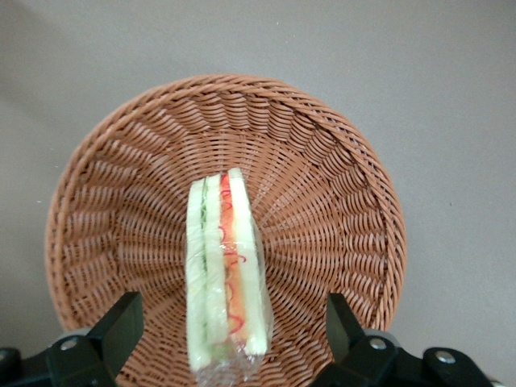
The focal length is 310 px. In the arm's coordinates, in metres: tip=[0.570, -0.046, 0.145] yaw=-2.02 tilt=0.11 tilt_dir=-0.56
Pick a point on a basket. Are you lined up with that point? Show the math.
Basket: pixel (339, 161)
Going straight down, the gripper lands at: (240, 272)
Gap right in the picture ~ 0.081 m
Gap up in the picture ~ 0.077 m
Picture right, in the arm's axes = (cos(yaw), sin(yaw)) = (cos(-2.02), sin(-2.02)) = (-0.434, -0.901)
Picture up, in the arm's axes = (-sin(yaw), cos(yaw)) = (0.901, -0.434)
Move = gap right * picture right + gap up * picture up = 0.081 * (-0.434, -0.901) + 0.077 * (0.901, -0.434) = (0.034, -0.106) m
Target = tip + move = (0.570, -0.046) + (0.034, -0.106) = (0.604, -0.152) m
Length of the move = sqrt(0.034**2 + (-0.106)**2) = 0.111 m
Lined up (within 0.02 m)? 0.111 >= 0.02, so no
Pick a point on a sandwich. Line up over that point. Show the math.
Sandwich: pixel (226, 266)
Going straight down, the gripper lands at: (240, 272)
Gap right in the picture ~ -0.009 m
Gap up in the picture ~ 0.003 m
Picture right, in the arm's axes = (cos(yaw), sin(yaw)) = (cos(-2.02), sin(-2.02)) = (-0.434, -0.901)
Picture up, in the arm's axes = (-sin(yaw), cos(yaw)) = (0.901, -0.434)
Move = gap right * picture right + gap up * picture up = -0.009 * (-0.434, -0.901) + 0.003 * (0.901, -0.434) = (0.007, 0.007) m
Target = tip + move = (0.570, -0.046) + (0.007, 0.007) = (0.577, -0.039) m
Length of the move = sqrt(0.007**2 + 0.007**2) = 0.010 m
Lined up already (within 0.02 m)? 0.010 < 0.02, so yes
